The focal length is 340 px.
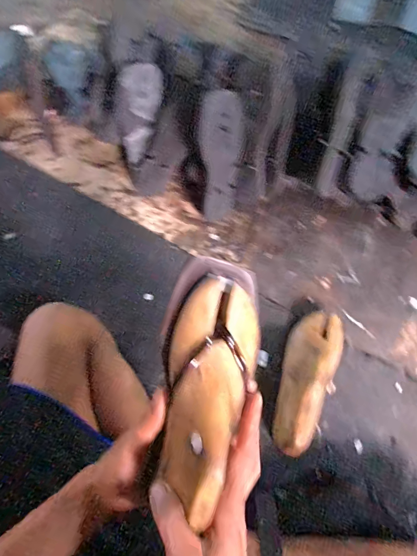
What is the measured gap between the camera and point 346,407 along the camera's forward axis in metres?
0.542

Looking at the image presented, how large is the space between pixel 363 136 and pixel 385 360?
1.265 feet

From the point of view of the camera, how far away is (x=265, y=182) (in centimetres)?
65.2

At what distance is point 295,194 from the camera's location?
66.2 centimetres

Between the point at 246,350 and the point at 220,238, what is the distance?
0.389m

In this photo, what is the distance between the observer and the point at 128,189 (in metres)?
0.721

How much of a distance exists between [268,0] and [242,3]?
81mm

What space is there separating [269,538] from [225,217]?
0.510 m

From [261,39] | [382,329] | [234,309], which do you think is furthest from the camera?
[261,39]

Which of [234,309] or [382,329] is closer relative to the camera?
[234,309]

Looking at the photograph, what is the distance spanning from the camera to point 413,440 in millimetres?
519

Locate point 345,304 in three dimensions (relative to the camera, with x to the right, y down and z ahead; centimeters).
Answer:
(25.4, 4.9, 62.4)

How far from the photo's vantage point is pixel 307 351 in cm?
53.9

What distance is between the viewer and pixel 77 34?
95.7cm

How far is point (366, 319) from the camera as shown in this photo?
0.615 meters

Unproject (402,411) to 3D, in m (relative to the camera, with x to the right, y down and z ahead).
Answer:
(0.310, 0.213, 0.538)

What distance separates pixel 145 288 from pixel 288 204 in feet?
1.072

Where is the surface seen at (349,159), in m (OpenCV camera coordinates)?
(0.251, -0.211, 0.599)

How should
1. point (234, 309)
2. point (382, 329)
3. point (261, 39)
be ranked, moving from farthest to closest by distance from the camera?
point (261, 39)
point (382, 329)
point (234, 309)

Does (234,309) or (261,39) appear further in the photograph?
(261,39)

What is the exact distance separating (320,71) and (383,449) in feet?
2.041

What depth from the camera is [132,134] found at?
668 millimetres
